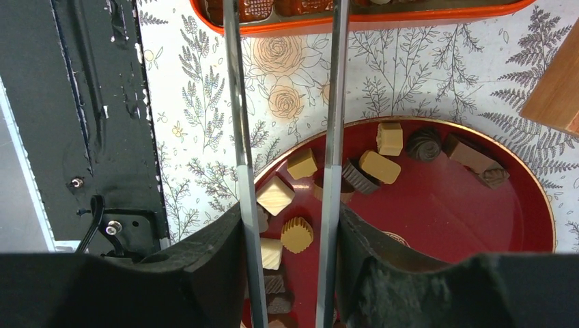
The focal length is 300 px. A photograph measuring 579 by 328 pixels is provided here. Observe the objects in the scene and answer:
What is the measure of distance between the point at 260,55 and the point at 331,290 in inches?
7.20

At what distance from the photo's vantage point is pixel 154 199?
28.1 centimetres

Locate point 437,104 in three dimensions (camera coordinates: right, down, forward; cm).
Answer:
(11.9, -5.2, 24.1)

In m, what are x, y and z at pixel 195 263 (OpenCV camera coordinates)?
(-0.022, 0.022, 0.067)

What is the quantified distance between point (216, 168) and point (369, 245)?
206mm

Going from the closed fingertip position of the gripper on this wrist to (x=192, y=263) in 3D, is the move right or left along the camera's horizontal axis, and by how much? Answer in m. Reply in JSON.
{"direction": "left", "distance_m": 0.022}

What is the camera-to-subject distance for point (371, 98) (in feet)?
0.79

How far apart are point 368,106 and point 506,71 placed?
0.360 feet

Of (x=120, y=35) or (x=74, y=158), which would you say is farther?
(x=74, y=158)

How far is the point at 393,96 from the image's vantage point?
0.24m

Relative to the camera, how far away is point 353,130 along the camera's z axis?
244 mm

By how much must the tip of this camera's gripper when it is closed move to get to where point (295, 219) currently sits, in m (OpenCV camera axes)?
(0.004, 0.029, 0.124)

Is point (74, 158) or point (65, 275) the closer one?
point (65, 275)

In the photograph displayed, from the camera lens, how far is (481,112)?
24.3cm

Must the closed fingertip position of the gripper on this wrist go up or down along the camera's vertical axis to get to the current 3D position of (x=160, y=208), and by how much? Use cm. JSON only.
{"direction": "down", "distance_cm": 2.2}

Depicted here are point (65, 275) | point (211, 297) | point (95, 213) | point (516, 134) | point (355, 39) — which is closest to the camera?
point (65, 275)

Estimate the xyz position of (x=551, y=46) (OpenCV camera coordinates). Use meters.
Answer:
(0.197, -0.092, 0.223)

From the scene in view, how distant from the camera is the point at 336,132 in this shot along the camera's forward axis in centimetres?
11.6

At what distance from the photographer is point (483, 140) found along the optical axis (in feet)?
0.74

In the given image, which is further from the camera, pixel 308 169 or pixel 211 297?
pixel 308 169

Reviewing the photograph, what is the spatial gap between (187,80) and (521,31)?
0.857 feet

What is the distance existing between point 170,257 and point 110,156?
236mm

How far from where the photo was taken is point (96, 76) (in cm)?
24.0

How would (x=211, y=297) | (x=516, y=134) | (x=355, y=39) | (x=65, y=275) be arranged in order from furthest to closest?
(x=516, y=134), (x=355, y=39), (x=211, y=297), (x=65, y=275)

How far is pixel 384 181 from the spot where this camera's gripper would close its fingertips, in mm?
121

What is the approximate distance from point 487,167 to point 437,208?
0.06m

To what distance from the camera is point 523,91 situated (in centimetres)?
23.5
